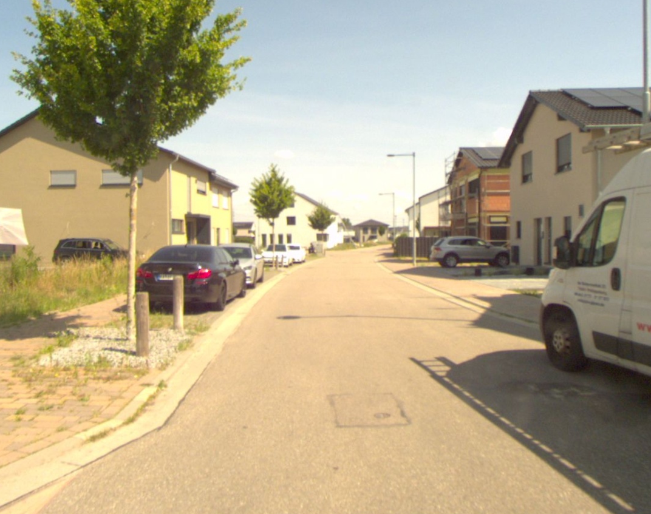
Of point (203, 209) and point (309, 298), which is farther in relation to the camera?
point (203, 209)

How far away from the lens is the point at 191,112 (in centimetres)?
725

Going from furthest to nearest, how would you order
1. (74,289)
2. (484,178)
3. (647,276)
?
(484,178) > (74,289) > (647,276)

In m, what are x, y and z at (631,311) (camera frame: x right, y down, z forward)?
(2.75, 0.49, 5.12)

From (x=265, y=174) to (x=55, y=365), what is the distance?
25368 millimetres

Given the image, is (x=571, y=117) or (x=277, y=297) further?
(x=571, y=117)

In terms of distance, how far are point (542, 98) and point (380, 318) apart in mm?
15526

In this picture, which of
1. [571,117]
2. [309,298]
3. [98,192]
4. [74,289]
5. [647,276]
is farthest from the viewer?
[98,192]

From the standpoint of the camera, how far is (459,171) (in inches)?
1524

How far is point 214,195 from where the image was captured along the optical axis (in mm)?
38776

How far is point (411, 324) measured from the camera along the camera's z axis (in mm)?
10969

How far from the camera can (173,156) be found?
3002cm

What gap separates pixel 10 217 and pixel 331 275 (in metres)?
17.1

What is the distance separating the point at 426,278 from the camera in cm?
2293

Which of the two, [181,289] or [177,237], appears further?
[177,237]

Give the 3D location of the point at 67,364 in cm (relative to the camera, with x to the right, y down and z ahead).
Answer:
(-343, 141, 719)

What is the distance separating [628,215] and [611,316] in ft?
3.23

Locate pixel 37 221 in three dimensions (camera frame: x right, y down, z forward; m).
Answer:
(-15.89, -1.98, 29.73)

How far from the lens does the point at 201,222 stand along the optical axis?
34860 millimetres

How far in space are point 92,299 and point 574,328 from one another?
11912 mm

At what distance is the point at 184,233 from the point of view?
32.1m

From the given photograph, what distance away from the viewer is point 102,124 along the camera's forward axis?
24.2 ft

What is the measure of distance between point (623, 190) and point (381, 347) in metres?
4.38
